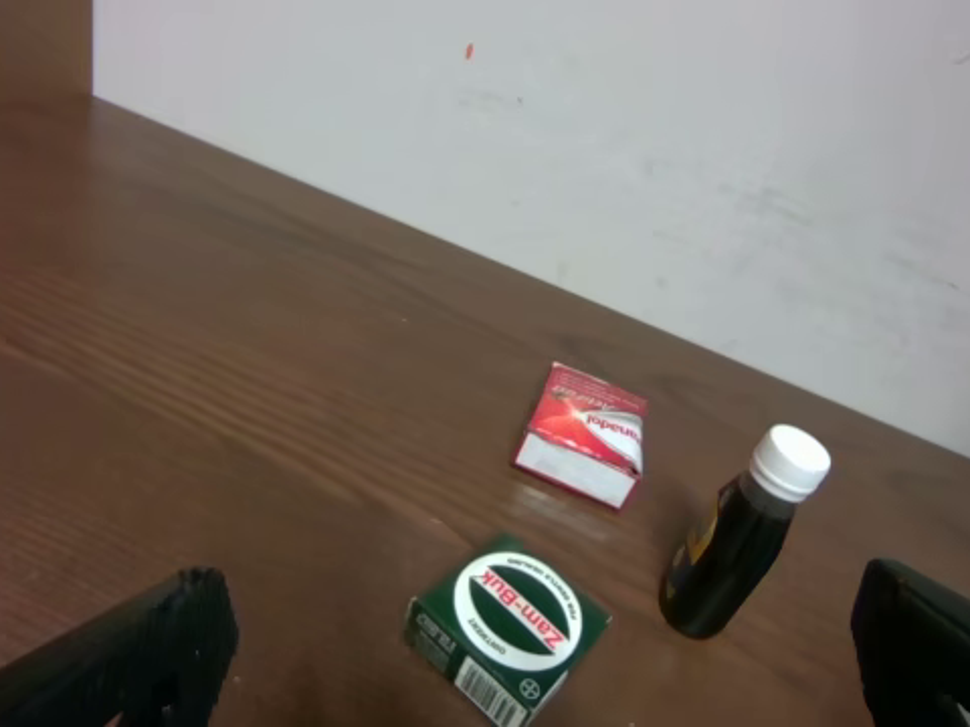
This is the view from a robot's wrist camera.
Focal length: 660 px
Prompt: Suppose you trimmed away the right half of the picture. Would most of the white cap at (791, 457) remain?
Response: No

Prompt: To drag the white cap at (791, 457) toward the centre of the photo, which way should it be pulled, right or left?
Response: Left

